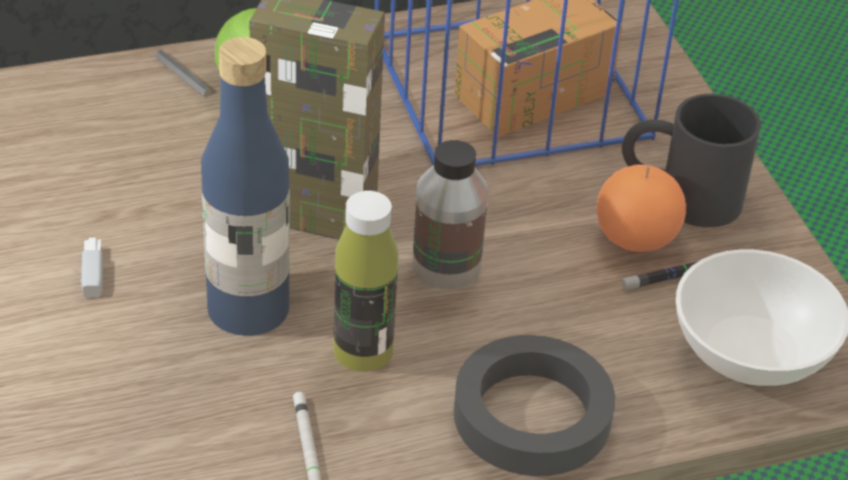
Input: Distance of pixel column 62, row 251 from the lens?
Output: Depth: 1.34 metres.
Input: Which sits further from the lens, pixel column 797, row 50 or the bottle at column 245, row 200?
Output: Looks like pixel column 797, row 50.
Input: distance camera pixel column 670, row 300
Output: About 1.34 metres from the camera.
Input: How far from the camera would you say the box at column 323, row 103 is?
Output: Its depth is about 1.28 metres.
Input: what depth is pixel column 259, row 229 at
Output: I'd say 1.22 metres.
